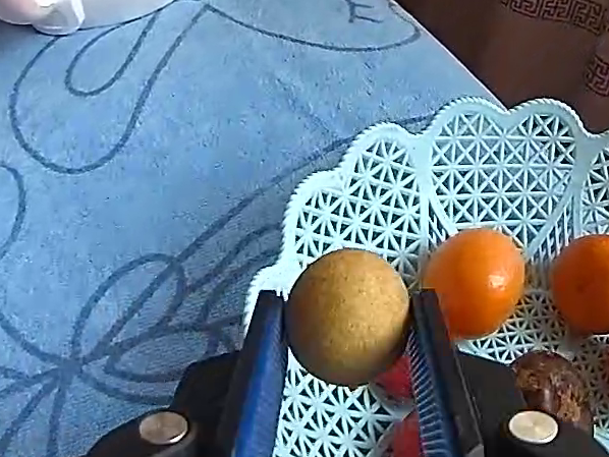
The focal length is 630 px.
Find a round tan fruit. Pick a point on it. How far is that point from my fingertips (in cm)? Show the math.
Where the fingertips would meet: pixel (346, 310), depth ≈ 13.1 cm
Round tan fruit: pixel (348, 313), depth ≈ 11.0 cm
Ahead = object depth - fingertip depth = 11.0 - 13.1 = -2.1 cm
Right of the fingertips ≈ 0.0 cm
Down from the fingertips ≈ -0.5 cm
Straight-line distance = sqrt(ahead^2 + right^2 + down^2) = sqrt((-2.1)^2 + 0.0^2 + (-0.5)^2) = 2.2 cm
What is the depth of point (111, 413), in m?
0.191
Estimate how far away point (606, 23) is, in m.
0.731
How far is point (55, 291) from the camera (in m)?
0.220
